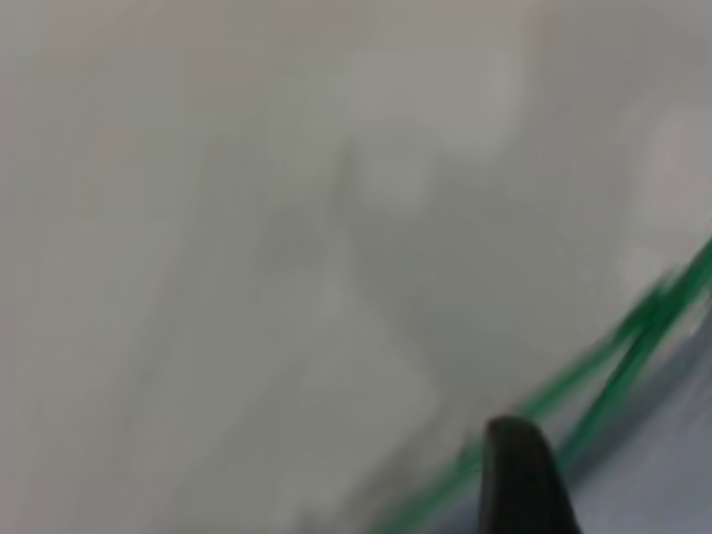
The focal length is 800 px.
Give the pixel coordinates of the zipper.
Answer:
(632, 359)

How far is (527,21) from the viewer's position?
1.291ft

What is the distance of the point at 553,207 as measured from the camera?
0.364 metres

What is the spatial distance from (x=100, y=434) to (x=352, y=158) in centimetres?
15.8

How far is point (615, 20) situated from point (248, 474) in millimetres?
276

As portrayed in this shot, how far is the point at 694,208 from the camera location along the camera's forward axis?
37.3cm

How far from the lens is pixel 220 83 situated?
1.211ft

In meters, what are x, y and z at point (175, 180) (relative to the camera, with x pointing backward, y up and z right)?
(-0.352, 0.037, -0.078)

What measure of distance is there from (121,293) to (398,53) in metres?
0.168

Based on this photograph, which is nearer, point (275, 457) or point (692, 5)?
point (275, 457)

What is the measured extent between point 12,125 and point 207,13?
10.1 centimetres

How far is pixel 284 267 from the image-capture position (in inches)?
13.54

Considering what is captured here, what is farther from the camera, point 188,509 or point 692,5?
point 692,5

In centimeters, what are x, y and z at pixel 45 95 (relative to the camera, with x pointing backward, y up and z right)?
(-35.8, 7.5, -13.5)

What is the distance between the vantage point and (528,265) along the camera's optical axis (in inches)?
13.92

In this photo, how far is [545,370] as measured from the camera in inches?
13.40

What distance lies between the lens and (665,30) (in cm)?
40.0
